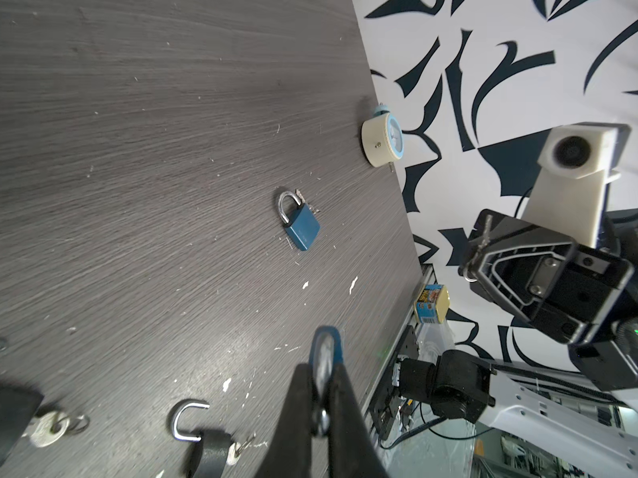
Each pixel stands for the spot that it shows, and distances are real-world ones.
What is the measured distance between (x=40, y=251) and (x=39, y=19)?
14.5cm

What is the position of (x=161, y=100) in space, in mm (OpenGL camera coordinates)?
(-138, 114, -229)

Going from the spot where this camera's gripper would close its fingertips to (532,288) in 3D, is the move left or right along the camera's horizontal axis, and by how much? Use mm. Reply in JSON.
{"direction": "right", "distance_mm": 159}

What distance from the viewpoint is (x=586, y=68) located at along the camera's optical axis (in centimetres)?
43.2

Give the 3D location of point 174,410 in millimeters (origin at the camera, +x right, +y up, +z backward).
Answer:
(-118, -131, -223)

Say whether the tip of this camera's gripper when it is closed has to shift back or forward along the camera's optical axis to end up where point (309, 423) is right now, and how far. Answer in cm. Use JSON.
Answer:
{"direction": "back", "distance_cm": 2.6}

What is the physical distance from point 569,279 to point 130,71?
1.218ft

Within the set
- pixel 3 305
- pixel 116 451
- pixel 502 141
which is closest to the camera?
pixel 3 305

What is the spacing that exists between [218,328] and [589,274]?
301 millimetres

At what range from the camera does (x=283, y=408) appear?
2.90 inches

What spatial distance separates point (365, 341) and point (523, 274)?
0.945 feet

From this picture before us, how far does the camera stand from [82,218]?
0.184 meters

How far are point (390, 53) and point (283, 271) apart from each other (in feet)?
1.731

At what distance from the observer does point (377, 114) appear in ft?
1.642

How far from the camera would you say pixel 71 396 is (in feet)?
0.577

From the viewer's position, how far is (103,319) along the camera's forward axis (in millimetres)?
190

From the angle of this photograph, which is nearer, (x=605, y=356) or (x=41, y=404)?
(x=41, y=404)

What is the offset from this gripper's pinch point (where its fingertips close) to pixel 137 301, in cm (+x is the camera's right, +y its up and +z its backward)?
(-13.8, 0.3, -11.0)

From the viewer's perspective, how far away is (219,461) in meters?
0.235

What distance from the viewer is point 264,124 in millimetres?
318

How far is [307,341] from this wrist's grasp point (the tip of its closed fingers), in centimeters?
26.1

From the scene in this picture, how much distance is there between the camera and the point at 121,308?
198 mm

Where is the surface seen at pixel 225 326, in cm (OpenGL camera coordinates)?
(-9.0, -7.8, -26.1)

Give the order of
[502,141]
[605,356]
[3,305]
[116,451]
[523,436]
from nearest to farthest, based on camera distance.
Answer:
[3,305] → [116,451] → [605,356] → [523,436] → [502,141]

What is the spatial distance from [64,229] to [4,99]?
7.9 centimetres

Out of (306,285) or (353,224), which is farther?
(353,224)

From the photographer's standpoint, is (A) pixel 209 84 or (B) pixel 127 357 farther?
(A) pixel 209 84
